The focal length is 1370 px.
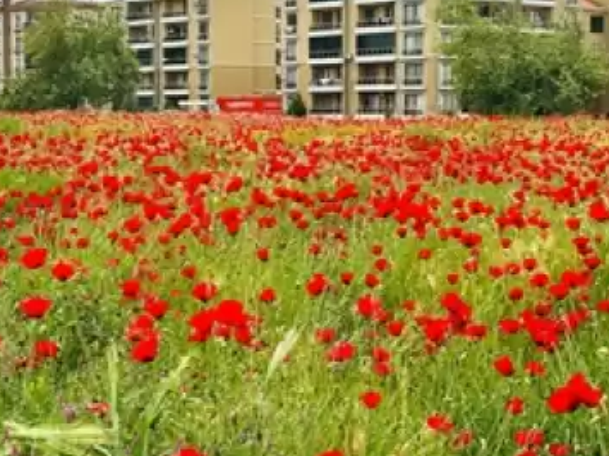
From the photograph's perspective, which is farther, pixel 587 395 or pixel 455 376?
pixel 455 376

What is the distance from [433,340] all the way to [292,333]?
763mm

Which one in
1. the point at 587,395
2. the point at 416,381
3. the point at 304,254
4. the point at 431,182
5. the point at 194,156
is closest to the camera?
the point at 587,395

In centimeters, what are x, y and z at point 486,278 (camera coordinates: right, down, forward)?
(83, 23, 628)

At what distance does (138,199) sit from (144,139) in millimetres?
8475

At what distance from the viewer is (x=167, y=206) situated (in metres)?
7.16

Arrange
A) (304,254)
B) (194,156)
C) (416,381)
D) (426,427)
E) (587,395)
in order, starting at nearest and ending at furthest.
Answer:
(587,395), (426,427), (416,381), (304,254), (194,156)

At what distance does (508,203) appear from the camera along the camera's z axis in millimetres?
9038

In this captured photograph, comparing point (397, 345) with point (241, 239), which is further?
point (241, 239)

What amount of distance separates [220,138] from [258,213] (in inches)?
347

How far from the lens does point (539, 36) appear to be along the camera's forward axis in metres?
64.6

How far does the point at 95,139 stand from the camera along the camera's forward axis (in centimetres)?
1526

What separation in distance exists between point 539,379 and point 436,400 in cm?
43

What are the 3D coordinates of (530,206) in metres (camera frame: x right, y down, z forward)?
(1.48, -0.14, 8.93)

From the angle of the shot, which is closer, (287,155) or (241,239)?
(241,239)

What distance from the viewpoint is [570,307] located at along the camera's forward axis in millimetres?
5904

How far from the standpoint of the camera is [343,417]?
394 cm

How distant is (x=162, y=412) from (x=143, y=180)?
6.72 metres

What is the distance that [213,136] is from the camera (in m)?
17.5

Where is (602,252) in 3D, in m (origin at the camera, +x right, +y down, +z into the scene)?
(1.48, 0.12, 6.78)

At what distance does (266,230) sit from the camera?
7677mm

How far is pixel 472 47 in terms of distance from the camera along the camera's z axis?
61350 mm

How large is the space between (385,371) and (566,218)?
9.05 ft
